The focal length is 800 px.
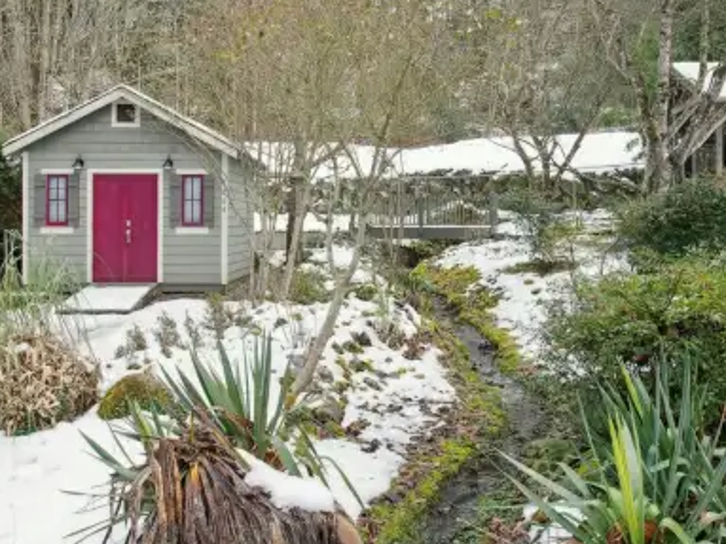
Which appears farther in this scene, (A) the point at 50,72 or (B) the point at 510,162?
(B) the point at 510,162

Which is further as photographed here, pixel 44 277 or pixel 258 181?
pixel 258 181

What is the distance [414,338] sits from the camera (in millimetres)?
10552

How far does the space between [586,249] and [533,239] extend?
1.06 meters

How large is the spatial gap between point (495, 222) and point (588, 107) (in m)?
4.60

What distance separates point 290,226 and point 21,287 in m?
7.20

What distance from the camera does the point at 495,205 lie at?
2100 centimetres

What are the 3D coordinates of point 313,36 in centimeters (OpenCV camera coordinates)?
(-50, -240, 828)

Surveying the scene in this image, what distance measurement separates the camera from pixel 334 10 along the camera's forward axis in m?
7.97

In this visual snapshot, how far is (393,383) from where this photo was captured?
8821mm

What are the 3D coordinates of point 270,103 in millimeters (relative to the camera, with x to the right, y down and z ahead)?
(-1164, -2130, 10284)

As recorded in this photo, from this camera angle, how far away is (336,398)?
751 cm

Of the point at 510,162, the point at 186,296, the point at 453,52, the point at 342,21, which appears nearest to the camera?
the point at 342,21

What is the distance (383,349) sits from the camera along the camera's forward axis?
385 inches

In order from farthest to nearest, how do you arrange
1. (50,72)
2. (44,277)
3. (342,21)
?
(50,72)
(342,21)
(44,277)

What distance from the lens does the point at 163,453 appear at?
11.3 feet

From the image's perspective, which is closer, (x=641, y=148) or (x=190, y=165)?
(x=190, y=165)

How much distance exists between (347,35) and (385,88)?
2.11ft

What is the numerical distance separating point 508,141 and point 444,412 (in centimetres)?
1992

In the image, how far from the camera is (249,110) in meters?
11.6

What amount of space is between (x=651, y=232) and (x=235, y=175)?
7.23 m

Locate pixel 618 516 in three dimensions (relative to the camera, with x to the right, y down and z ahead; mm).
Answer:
(848, 810, 2607)

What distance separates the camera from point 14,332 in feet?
20.5
